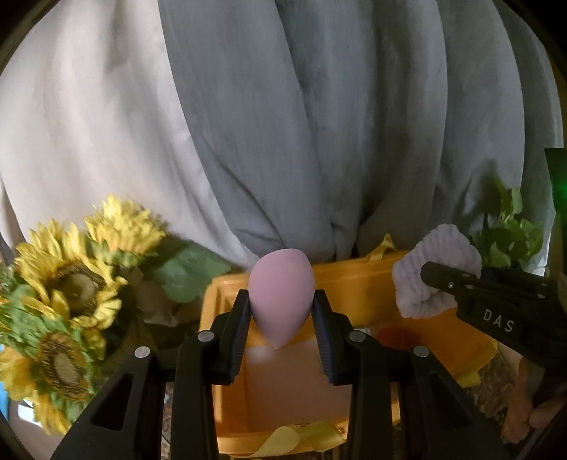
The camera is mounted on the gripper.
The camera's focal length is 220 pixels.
Please estimate how far the open yellow bin at (358, 280) lies from point (299, 257). Report lengths in inches.
7.0 inches.
Let me know the depth of the open yellow bin at (358, 280). Report lengths in inches.
10.4 inches.
Check whether the distance from the camera to the pink sponge at (281, 301) is below 9 inches.
Yep.
Would you say point (272, 79) lies more than 2.5 inches from where the camera is?
Yep.
What distance is there between the pink sponge at (281, 301) and point (203, 89) in inches?
9.3 inches.
What's the distance to point (239, 73) from the camera position in inches?
6.3 inches.
